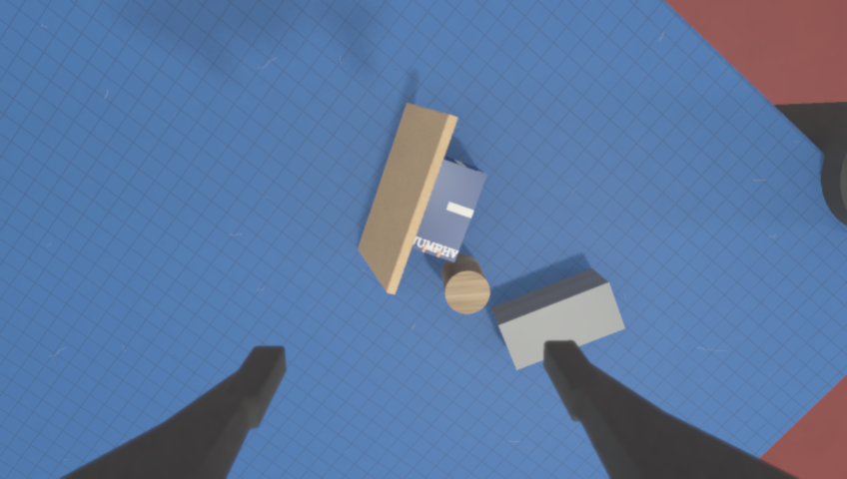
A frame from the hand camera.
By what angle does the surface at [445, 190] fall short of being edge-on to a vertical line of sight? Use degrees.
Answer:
90
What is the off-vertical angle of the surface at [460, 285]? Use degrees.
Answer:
90
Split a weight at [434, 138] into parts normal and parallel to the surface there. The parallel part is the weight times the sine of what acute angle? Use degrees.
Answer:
70
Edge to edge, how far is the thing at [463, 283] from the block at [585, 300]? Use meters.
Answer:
0.019
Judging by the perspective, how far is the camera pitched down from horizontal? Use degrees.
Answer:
78
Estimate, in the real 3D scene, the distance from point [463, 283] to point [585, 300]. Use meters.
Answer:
0.081
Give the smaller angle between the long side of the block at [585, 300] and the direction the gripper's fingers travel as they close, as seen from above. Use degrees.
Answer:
22
